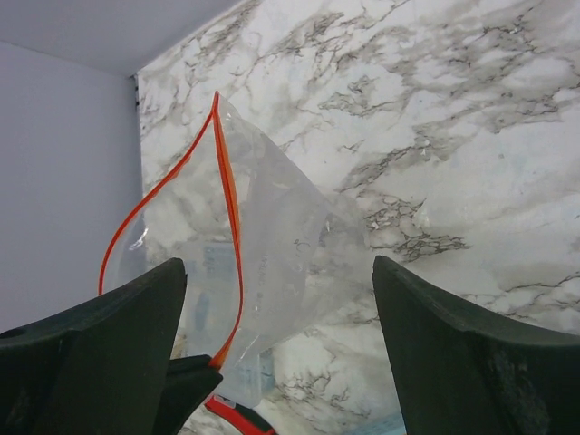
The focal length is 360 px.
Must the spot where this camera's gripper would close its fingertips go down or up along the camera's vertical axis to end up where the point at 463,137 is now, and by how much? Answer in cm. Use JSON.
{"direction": "up", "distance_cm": 9.3}

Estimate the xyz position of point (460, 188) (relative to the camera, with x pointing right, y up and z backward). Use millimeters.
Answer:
(151, 27, -317)

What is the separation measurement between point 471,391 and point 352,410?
1.223 ft

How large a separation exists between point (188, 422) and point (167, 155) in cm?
45.1

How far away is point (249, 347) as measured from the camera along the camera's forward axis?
0.219m

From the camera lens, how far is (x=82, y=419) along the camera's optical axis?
0.078m

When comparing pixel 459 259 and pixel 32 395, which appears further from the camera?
pixel 459 259

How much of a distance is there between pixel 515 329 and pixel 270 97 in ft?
1.405

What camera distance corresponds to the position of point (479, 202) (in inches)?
12.12

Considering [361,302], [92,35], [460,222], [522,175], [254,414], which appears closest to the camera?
[522,175]

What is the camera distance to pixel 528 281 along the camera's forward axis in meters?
0.287

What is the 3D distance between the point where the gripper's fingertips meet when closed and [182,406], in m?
0.115

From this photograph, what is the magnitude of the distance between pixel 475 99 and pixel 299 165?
19.9cm

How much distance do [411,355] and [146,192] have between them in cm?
63.3

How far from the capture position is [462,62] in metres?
0.313

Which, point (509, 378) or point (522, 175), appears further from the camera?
point (522, 175)

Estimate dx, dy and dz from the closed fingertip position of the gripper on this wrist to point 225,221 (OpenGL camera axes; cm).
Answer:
(-9.1, 1.7, -36.8)

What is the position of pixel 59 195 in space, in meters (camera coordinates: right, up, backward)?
(-0.401, 0.041, -0.605)

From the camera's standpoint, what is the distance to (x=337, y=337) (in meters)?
0.403

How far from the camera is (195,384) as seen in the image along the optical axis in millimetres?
201

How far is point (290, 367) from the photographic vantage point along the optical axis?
1.466 feet

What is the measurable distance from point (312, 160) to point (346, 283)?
0.479 ft

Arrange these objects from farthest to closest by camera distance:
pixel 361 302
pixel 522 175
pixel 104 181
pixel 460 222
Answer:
pixel 104 181 > pixel 361 302 > pixel 460 222 > pixel 522 175

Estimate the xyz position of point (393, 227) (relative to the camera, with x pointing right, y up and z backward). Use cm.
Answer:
(10.2, -0.9, -35.8)

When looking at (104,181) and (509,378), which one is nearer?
(509,378)

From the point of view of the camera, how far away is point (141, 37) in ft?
1.879

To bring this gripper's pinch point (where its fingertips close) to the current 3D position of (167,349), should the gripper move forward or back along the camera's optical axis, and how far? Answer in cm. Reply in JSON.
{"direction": "back", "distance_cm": 2.1}
